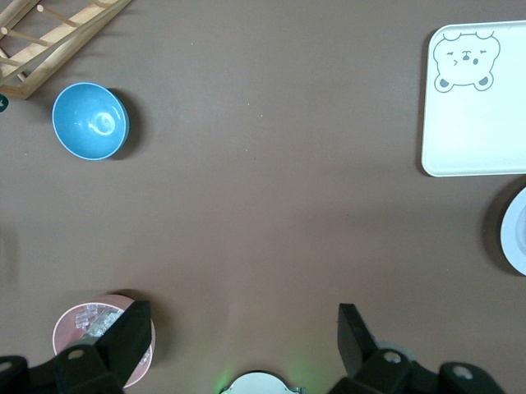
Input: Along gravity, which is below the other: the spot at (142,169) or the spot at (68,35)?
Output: the spot at (142,169)
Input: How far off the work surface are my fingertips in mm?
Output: approximately 475 millimetres
